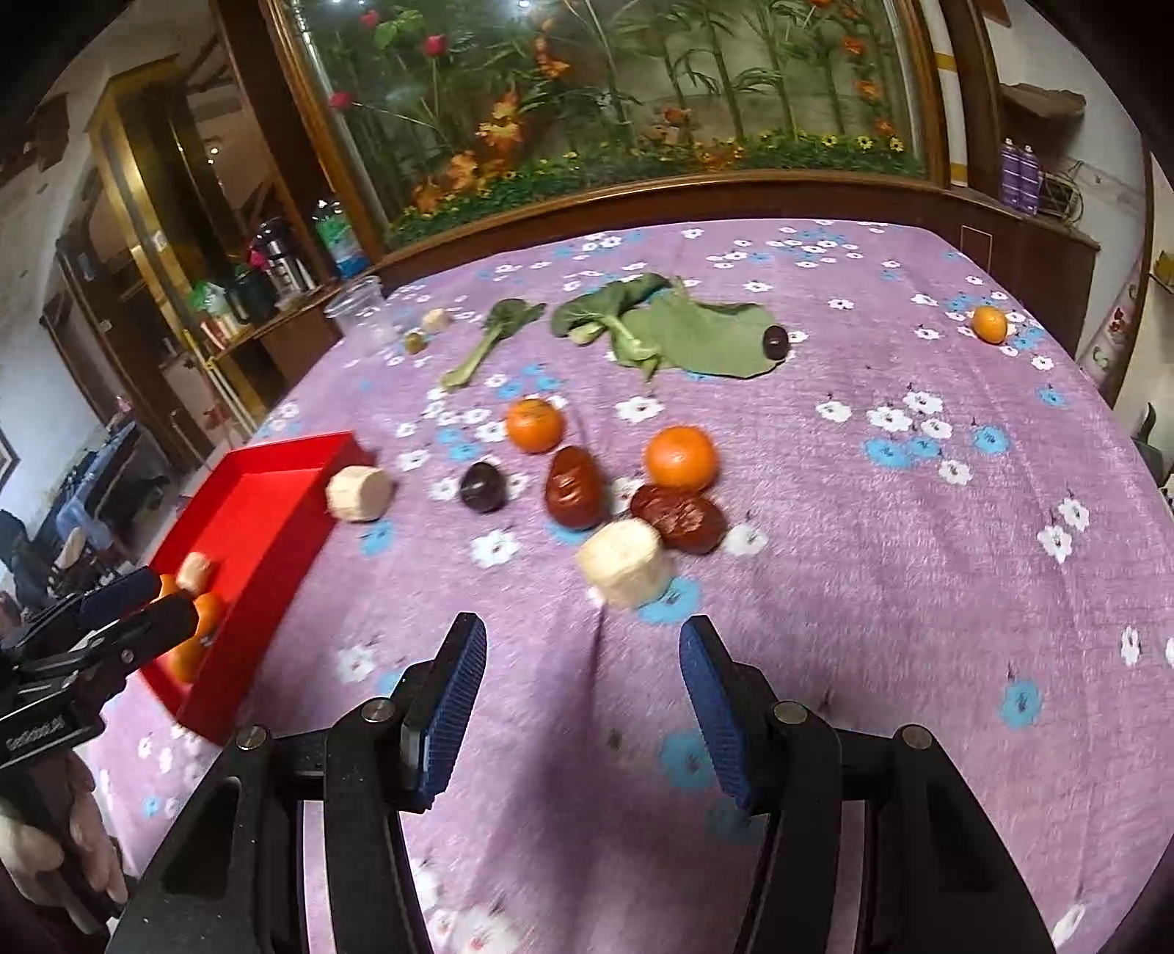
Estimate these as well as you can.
If the dark fruit at column 483, row 485's image x-coordinate (increasing rightward) were mistakenly reported using the dark wrinkled date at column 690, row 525's, would the value be too large or too small? -> too large
Suppose the dark wrinkled date gets towed away from the dark fruit at column 483, row 485. Which side of the dark wrinkled date is at the back, left or right? -> left
